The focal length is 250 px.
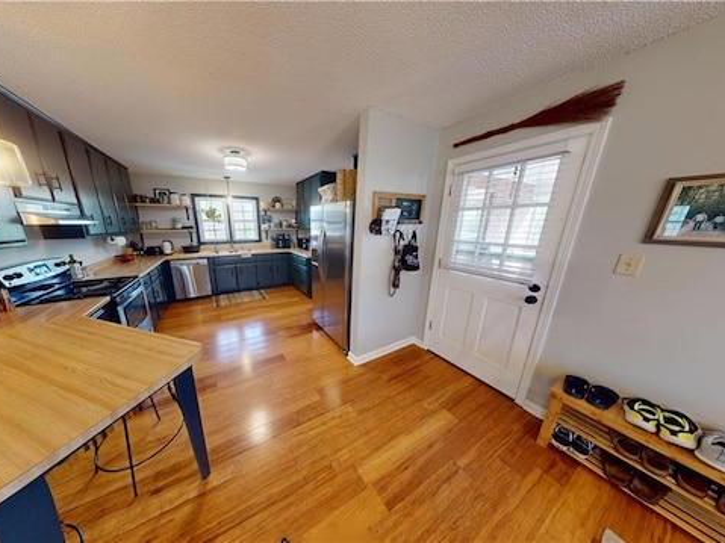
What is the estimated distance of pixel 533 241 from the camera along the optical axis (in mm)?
1952

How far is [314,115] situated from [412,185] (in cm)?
101

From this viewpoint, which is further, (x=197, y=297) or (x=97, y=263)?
(x=197, y=297)

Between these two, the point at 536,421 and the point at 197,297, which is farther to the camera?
the point at 197,297

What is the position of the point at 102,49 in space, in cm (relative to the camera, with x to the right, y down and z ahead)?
(-129, -109, 96)

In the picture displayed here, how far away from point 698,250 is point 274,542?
237 centimetres

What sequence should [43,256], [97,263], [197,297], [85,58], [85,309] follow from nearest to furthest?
[85,58] < [85,309] < [43,256] < [97,263] < [197,297]

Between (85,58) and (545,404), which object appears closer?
(85,58)

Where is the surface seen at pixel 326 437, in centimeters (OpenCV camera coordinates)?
(-29, 109, 159)

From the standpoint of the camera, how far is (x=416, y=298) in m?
2.71

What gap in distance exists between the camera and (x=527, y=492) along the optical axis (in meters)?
1.52

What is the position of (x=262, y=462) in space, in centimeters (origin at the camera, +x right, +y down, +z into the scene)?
(-63, 113, 136)

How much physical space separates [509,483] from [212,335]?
277 centimetres

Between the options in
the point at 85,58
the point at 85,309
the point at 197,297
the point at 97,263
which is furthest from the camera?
the point at 197,297

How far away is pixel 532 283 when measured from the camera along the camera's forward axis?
1979 mm

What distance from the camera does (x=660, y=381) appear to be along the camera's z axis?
64.0 inches

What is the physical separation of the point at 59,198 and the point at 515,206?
3.49 m

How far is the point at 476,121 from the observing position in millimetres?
2129

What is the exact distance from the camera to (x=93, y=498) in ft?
3.28

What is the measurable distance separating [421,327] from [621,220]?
160 centimetres

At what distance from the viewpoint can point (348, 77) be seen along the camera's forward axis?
146 centimetres

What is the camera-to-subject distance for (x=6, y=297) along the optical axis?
1.16m

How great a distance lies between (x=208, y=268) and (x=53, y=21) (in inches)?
123
